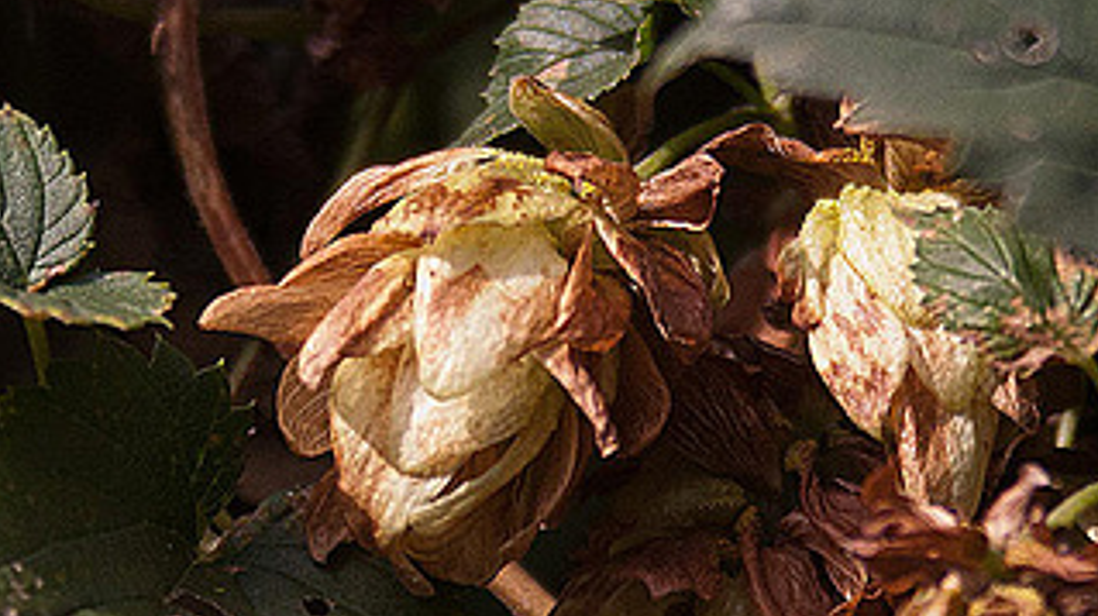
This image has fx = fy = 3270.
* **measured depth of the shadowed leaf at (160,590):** 0.252 meters
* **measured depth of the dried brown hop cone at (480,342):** 0.235 meters
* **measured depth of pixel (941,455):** 0.240 meters
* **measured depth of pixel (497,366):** 0.235 meters
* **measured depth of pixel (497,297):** 0.236 meters
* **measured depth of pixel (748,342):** 0.256 meters
